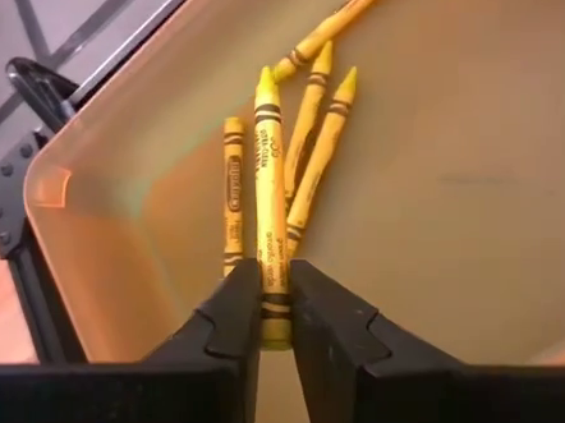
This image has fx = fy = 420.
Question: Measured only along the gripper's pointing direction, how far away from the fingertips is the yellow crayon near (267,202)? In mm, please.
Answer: Something like 7 millimetres.

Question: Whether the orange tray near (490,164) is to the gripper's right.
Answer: Yes.

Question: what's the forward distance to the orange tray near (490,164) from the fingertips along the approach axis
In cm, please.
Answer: Estimated 6.5 centimetres.

